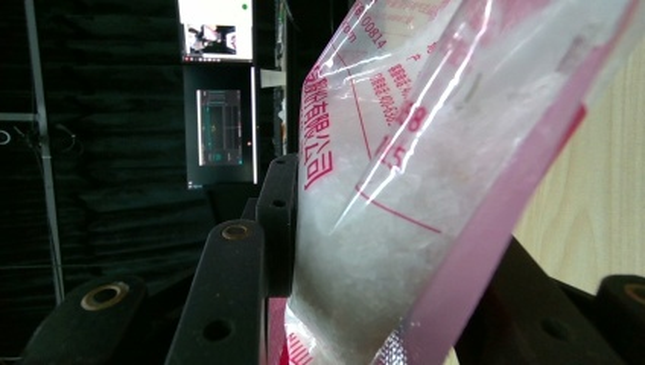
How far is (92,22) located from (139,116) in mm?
649

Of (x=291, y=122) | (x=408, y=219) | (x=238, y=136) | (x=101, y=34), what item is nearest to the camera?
(x=408, y=219)

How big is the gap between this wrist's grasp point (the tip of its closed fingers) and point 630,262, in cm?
17.4

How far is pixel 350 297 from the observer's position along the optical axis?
71mm

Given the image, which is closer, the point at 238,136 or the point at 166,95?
the point at 238,136

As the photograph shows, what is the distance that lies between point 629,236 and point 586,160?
0.158ft

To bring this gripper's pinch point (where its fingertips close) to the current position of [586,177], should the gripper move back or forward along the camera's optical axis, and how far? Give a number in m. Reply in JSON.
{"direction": "forward", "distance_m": 0.088}

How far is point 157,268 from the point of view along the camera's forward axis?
2.42 metres

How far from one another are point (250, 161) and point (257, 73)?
1.539 feet

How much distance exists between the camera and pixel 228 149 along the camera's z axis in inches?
71.25

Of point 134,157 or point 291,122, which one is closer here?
point 291,122

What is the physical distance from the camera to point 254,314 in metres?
0.05

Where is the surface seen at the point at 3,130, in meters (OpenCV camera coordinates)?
(-2.153, -0.356, 2.218)

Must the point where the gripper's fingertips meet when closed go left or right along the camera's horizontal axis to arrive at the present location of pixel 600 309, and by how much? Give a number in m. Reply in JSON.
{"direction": "right", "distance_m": 0.040}

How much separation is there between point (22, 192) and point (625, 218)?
10.218 feet

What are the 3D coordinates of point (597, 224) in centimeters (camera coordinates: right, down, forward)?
(16.3, 2.5, 19.4)

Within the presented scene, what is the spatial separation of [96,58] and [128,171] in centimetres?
76.2

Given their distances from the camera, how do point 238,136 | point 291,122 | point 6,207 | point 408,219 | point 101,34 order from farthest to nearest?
point 6,207, point 101,34, point 238,136, point 291,122, point 408,219

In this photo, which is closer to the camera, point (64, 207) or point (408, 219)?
point (408, 219)

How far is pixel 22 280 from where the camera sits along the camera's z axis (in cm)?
242.1

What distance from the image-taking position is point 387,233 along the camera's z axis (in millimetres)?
67

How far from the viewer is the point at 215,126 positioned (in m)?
1.78

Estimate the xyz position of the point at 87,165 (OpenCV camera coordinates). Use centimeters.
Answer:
(-163.5, -12.3, 228.1)

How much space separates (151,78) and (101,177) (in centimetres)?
78.4

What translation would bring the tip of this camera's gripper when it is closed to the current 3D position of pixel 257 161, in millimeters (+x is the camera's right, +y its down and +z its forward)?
(-361, -115, 1693)

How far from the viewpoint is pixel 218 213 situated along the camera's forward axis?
199.3 centimetres

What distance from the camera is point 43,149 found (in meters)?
2.25
